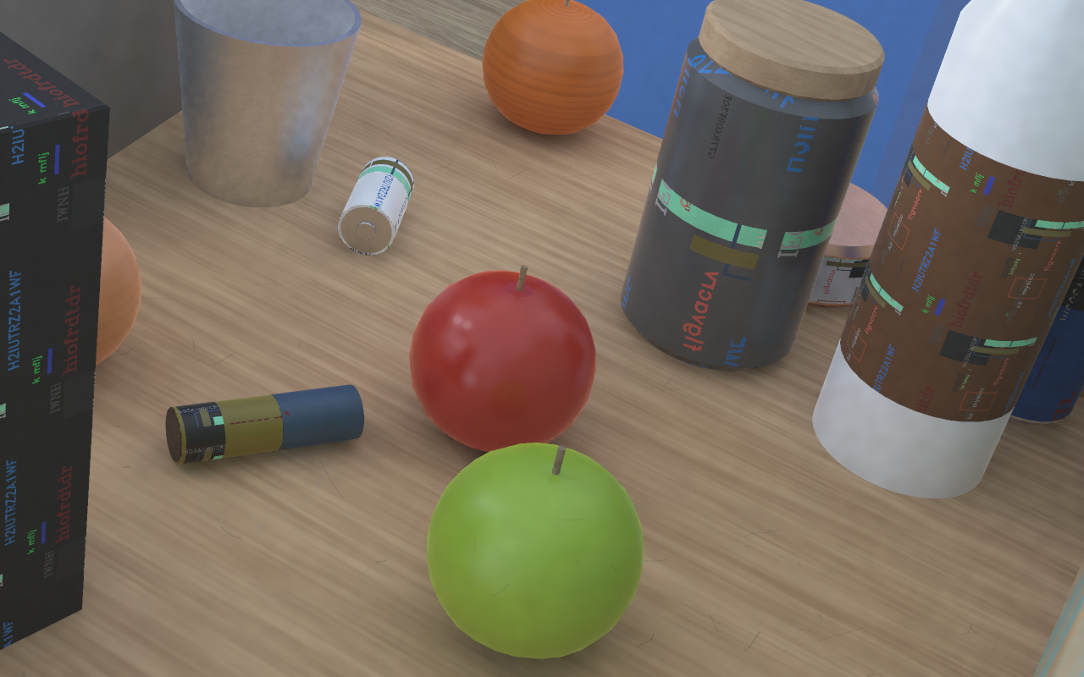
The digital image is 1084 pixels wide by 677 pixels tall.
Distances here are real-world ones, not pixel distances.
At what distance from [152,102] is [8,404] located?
360mm

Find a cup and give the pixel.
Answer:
[260,92]

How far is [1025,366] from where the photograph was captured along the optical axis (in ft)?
2.031

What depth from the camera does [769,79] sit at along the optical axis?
61.7cm

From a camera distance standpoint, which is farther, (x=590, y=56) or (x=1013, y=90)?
(x=590, y=56)

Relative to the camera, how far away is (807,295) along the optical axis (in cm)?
68.8

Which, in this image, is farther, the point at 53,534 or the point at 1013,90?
the point at 1013,90

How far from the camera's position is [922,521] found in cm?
63.1

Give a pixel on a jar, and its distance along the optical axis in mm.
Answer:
(750, 180), 636 mm

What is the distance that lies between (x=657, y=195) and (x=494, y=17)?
2.046m

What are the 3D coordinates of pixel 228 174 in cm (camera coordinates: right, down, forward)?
(-14.3, -7.5, 71.7)

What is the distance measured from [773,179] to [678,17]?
1.414 metres

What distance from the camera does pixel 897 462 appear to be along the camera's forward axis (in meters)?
0.637

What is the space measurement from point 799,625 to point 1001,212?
16.7 cm

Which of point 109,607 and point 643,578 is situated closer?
point 109,607

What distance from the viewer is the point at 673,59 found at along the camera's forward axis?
2031 millimetres

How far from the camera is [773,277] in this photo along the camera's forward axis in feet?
2.173

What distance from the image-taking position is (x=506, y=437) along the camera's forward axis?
58.4 cm

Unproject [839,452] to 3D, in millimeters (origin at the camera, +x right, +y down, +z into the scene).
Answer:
(124, 47, 652)
